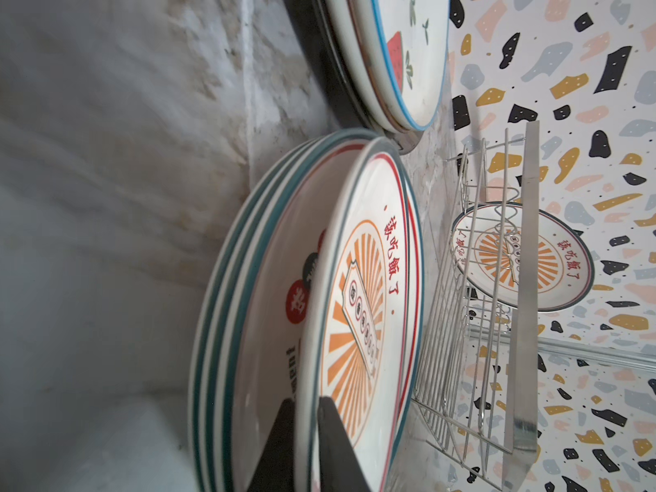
- Would you need to slide right to line up with the plate near <564, 275>?
- Yes.
